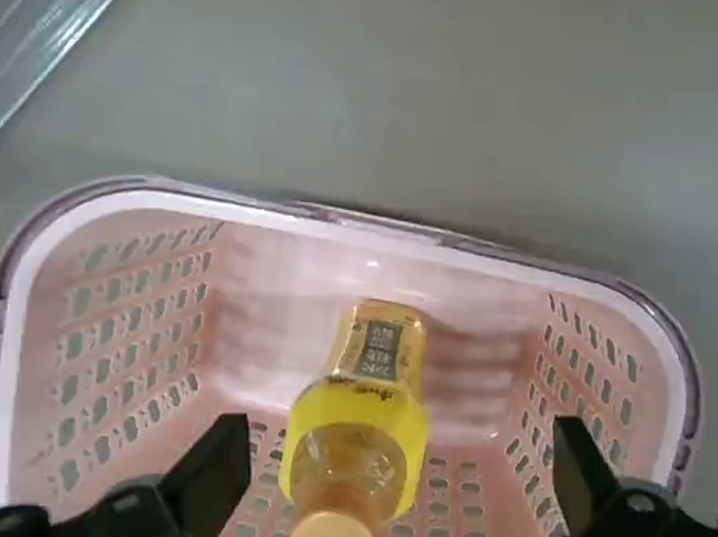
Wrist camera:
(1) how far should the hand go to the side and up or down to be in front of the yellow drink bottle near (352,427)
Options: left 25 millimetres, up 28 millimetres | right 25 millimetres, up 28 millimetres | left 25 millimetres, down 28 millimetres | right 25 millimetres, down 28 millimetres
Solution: left 25 millimetres, down 28 millimetres
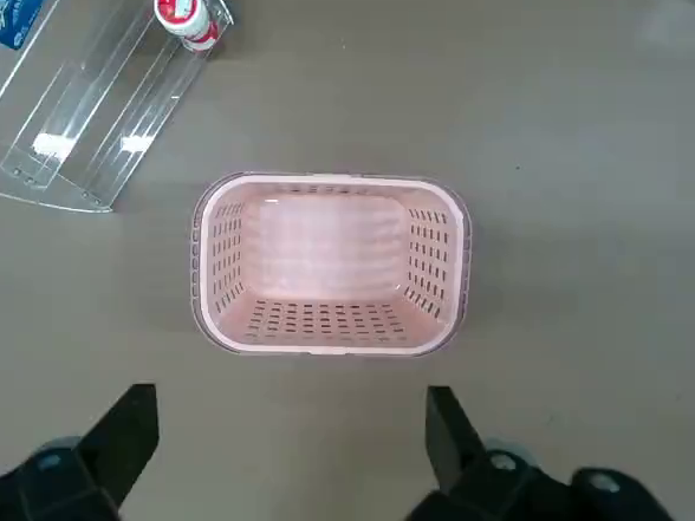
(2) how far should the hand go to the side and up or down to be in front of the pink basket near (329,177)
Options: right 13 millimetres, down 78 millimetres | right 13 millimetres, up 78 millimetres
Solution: right 13 millimetres, up 78 millimetres
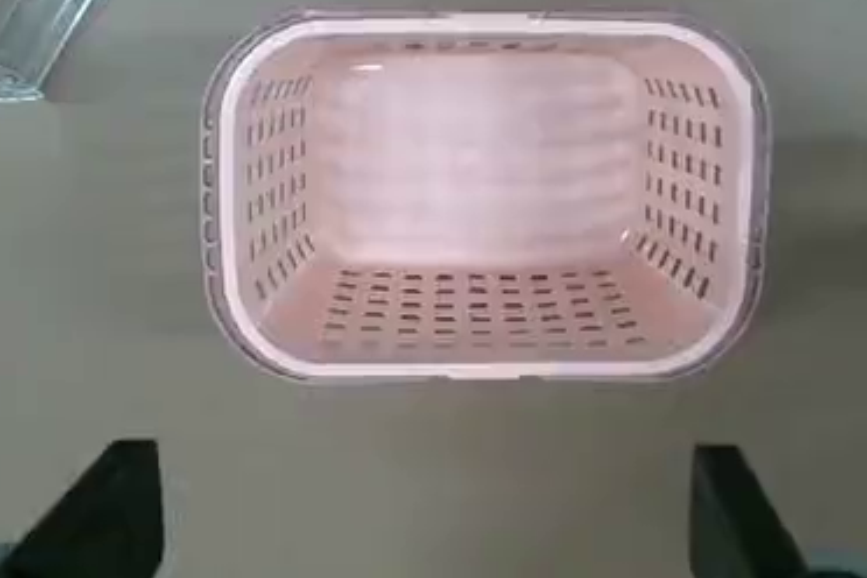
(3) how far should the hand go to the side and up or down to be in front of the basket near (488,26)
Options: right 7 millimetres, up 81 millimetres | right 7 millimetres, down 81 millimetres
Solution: right 7 millimetres, up 81 millimetres
